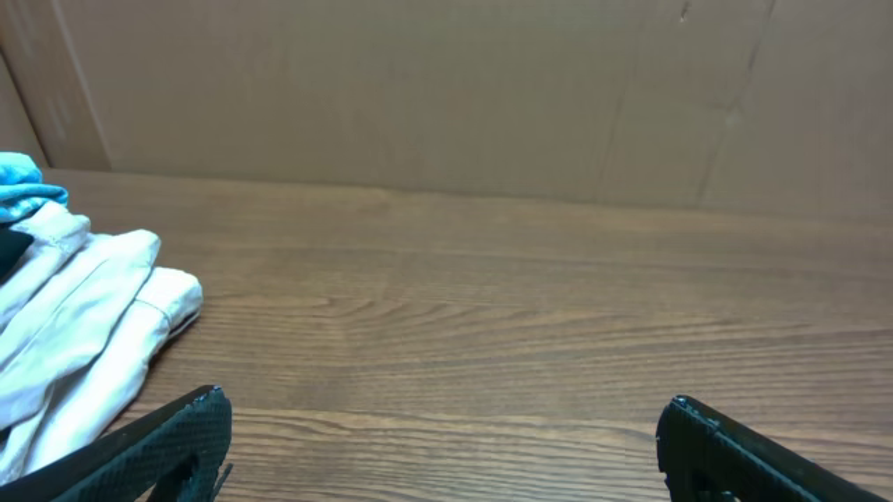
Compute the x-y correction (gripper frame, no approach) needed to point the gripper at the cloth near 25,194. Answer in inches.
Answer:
11.1 in to the left, 1.0 in down
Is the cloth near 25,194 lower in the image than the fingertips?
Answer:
no
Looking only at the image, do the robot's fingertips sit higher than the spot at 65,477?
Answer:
yes
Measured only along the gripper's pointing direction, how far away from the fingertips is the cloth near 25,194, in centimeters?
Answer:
21.5 cm
